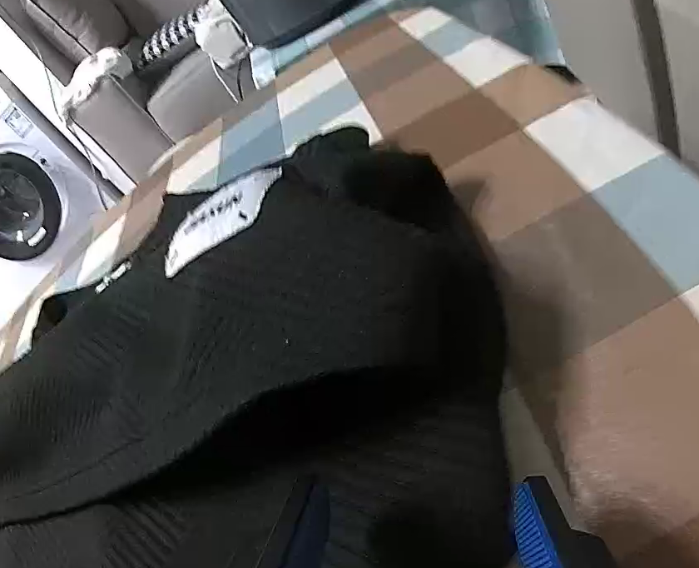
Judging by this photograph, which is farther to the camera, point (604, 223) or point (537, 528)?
point (604, 223)

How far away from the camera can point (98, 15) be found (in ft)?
6.393

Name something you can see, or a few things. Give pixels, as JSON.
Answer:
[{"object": "garment", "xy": [230, 358]}, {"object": "white label", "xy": [224, 216]}]

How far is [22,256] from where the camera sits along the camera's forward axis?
1.972 m

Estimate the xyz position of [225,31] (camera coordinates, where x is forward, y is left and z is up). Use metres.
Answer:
(1.469, 0.415, 0.827)

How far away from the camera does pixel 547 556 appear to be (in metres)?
0.080

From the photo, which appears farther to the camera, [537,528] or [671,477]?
[671,477]

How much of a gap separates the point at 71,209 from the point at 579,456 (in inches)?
93.84

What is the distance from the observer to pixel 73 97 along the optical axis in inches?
59.96

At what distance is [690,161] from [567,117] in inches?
2.98

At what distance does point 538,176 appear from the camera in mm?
224

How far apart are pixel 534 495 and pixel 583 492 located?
44 mm

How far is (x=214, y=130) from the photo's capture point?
21.18 inches

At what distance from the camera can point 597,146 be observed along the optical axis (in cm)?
21.7

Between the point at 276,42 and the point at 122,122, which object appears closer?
the point at 276,42

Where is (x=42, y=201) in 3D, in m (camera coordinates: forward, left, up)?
(1.905, 1.344, 0.409)

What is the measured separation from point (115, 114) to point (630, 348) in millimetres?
1834

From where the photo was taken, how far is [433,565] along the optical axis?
0.409ft
